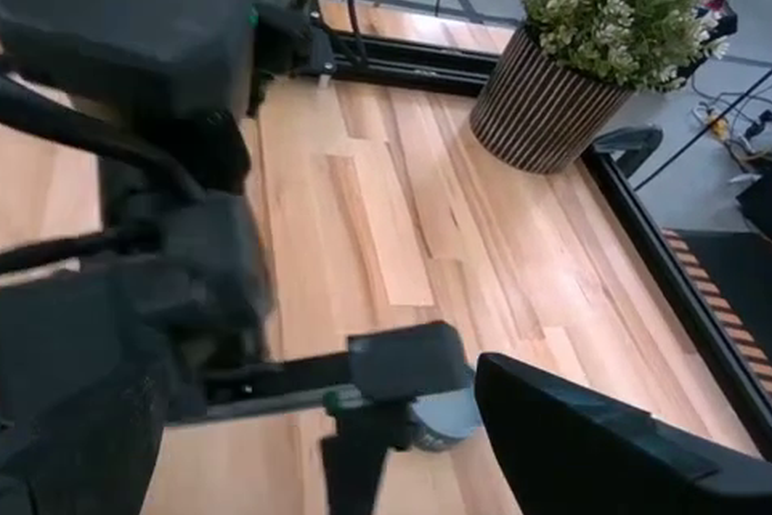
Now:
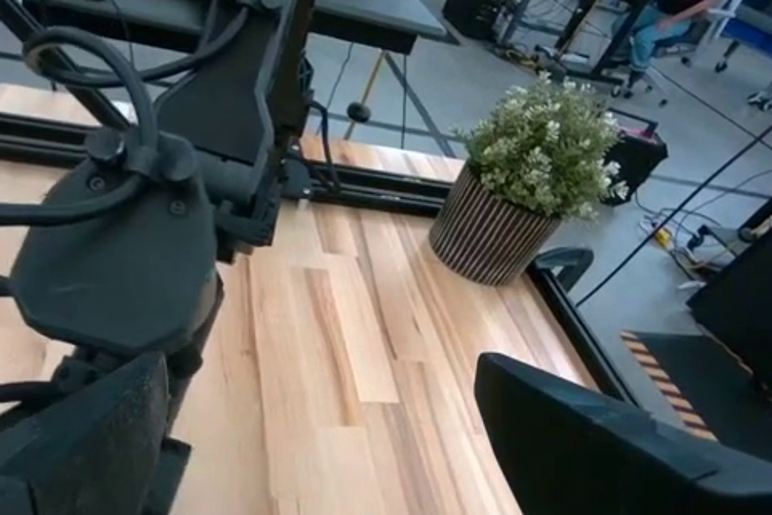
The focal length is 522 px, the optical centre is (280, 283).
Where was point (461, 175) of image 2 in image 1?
[513, 39]
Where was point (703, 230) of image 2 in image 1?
[766, 116]
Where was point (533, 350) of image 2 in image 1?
[586, 245]
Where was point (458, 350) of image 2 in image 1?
[501, 248]
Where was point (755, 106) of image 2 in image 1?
out of view
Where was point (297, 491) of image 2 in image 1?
hidden
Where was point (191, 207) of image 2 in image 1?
moved
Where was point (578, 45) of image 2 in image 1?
out of view
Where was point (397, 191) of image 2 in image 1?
[432, 66]
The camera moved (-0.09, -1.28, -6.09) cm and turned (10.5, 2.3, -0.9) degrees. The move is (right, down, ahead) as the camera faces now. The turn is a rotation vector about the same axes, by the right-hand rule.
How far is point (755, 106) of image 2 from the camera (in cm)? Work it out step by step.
Same point in image 1: out of view, so can't triangulate
Estimated depth ≈ 468.2 cm
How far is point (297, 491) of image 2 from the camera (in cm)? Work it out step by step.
Same point in image 1: hidden, so can't triangulate
Estimated depth ≈ 40.8 cm
